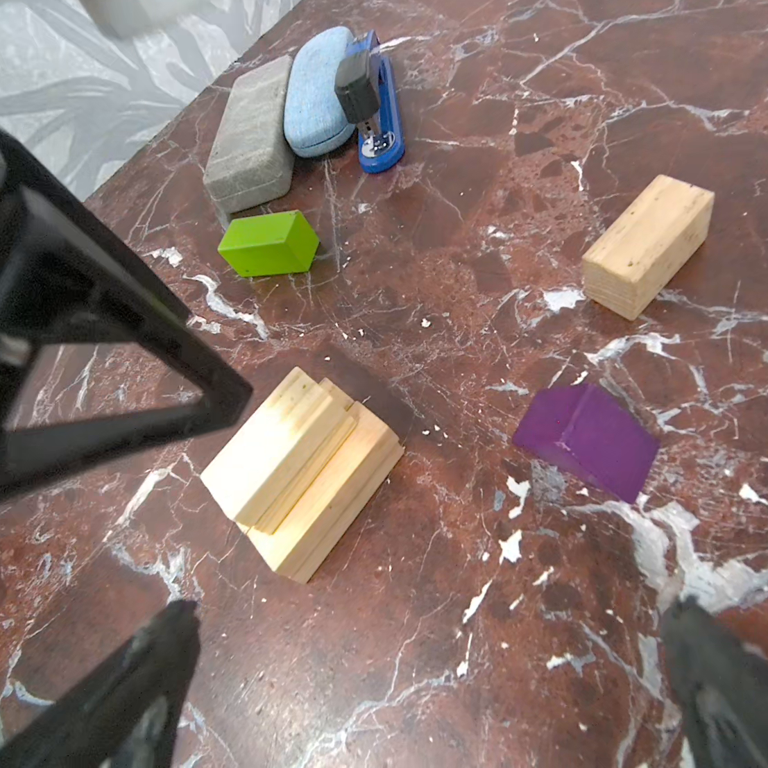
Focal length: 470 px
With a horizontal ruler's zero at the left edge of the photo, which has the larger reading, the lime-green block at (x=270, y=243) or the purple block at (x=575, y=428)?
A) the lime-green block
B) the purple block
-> B
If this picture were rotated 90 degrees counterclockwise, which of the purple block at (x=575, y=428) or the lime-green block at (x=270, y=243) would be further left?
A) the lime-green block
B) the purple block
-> A
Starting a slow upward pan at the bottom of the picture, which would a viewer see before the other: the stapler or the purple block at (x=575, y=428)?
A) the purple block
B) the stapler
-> A
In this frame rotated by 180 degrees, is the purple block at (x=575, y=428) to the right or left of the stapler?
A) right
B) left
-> B
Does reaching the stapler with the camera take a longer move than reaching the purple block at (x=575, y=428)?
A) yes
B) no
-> A
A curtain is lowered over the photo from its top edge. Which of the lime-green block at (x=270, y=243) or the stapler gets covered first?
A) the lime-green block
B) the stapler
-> B
